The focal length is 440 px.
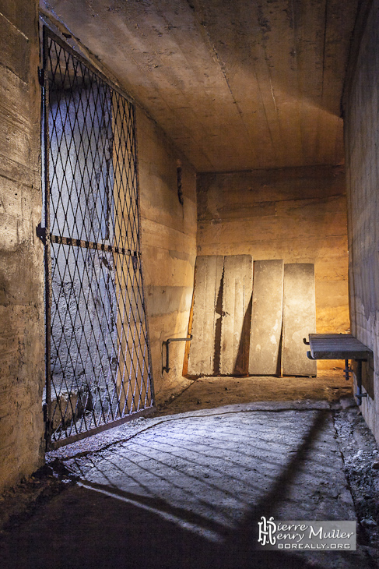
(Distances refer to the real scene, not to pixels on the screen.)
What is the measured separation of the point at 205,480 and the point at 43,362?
118 cm

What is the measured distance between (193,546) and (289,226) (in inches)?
209

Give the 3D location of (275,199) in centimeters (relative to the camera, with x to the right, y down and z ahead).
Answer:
(128, -127, 661)

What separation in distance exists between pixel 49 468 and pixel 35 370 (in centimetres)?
59

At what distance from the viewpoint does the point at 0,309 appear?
7.56ft

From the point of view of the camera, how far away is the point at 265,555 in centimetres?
175

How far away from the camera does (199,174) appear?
687 cm

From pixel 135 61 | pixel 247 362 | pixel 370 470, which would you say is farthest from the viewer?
pixel 247 362

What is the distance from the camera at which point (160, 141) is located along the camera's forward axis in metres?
5.16

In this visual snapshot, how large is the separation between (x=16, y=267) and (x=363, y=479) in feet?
7.37

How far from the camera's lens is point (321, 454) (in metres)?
2.87

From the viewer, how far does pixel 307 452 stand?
290 cm

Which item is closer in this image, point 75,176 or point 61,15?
point 61,15

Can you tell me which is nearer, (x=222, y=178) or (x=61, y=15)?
(x=61, y=15)

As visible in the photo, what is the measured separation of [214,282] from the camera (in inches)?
257

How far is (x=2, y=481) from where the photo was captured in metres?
2.26

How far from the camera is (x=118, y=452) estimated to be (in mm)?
3016

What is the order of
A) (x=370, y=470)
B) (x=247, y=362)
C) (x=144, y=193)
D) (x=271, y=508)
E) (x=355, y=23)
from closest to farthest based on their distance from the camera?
(x=271, y=508) < (x=370, y=470) < (x=355, y=23) < (x=144, y=193) < (x=247, y=362)

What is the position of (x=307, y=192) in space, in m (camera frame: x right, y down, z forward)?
(1.74, -1.35, 6.49)

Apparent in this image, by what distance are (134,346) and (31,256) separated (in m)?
1.84

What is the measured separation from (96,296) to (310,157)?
3.78 metres

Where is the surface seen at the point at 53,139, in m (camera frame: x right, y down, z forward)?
(-1.33, -1.41, 4.31)

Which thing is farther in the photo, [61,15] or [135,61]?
[135,61]
